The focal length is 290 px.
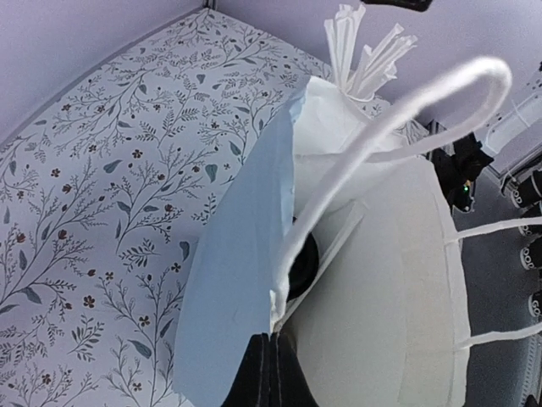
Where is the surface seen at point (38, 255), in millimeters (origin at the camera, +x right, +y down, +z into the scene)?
(-322, 79, 311)

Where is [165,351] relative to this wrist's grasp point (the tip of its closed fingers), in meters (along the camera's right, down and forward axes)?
(-0.128, 0.137, 0.216)

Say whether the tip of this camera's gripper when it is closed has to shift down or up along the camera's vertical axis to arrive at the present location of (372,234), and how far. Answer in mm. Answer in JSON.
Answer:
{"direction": "up", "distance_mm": 22}

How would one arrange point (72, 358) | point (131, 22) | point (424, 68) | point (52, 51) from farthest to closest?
point (424, 68) → point (131, 22) → point (52, 51) → point (72, 358)

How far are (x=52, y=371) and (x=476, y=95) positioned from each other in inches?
39.38

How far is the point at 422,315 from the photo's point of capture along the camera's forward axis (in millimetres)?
185

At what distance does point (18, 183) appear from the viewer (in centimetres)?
34.4

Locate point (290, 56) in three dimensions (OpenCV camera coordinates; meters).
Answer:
(0.053, -0.349, 0.646)

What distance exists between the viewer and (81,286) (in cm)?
31.5

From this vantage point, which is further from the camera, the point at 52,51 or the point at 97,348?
the point at 52,51

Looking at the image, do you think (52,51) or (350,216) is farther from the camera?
(52,51)

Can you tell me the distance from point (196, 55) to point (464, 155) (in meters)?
0.591

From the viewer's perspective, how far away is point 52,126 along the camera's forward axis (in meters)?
0.405

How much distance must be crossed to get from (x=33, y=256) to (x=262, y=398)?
0.412m

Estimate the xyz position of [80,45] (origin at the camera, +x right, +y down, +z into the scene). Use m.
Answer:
(-0.372, -0.305, 0.433)

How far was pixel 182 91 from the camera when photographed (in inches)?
19.97

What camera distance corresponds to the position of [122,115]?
44.9cm

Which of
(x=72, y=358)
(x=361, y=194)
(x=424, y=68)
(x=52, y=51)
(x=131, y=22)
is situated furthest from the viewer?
(x=424, y=68)

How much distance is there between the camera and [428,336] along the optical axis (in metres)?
0.172

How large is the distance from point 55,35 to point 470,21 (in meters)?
0.853

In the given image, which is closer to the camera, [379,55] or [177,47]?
[379,55]

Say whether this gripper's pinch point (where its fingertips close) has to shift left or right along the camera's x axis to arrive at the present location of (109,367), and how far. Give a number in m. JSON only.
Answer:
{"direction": "left", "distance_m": 0.197}

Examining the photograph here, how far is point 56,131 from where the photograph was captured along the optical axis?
0.402 meters

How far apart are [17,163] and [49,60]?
0.198 m

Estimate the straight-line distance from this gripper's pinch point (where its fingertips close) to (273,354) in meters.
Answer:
0.017

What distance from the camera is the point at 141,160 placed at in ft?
1.380

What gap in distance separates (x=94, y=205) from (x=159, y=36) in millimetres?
448
